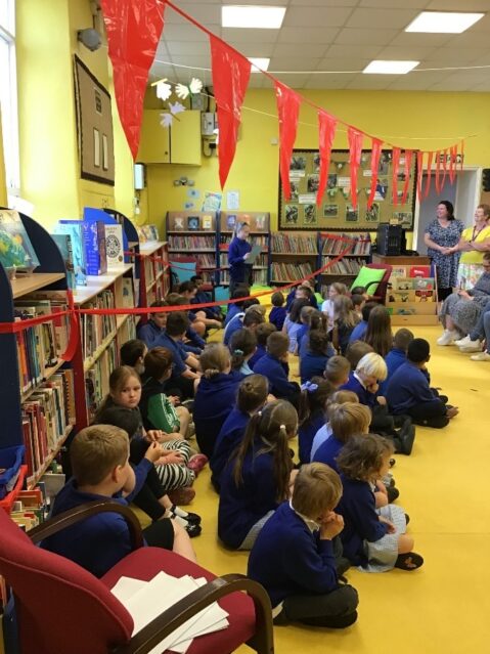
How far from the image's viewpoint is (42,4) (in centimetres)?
400

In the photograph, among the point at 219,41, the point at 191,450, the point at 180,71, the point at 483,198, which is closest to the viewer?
the point at 219,41

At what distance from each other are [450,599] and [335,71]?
23.9 ft

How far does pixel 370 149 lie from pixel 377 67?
179 cm

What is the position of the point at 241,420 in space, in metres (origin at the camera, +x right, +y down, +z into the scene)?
(-0.02, 0.47, 2.76)

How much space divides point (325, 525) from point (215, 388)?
136cm

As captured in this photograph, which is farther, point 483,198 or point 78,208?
point 483,198

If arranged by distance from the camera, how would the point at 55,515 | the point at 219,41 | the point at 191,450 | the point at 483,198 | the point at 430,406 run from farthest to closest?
the point at 483,198
the point at 430,406
the point at 191,450
the point at 219,41
the point at 55,515

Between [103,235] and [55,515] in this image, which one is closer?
[55,515]

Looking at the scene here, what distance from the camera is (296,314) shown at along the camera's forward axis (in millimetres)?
5297

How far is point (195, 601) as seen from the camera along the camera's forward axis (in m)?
1.23

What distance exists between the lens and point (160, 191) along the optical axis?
9.12m

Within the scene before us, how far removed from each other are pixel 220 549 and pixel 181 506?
445 mm

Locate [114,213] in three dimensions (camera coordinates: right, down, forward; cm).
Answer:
(-119, -103, 498)

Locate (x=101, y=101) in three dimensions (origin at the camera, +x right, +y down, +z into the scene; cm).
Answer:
(-133, -209, 509)

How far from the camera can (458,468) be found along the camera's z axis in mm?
3391

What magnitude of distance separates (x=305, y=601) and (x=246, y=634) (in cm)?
63

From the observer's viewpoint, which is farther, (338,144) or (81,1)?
(338,144)

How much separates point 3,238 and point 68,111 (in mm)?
2207

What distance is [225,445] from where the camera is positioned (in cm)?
281

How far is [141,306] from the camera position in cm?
527

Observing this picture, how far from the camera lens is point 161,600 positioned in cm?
149

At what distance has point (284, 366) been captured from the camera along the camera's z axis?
4.12 metres
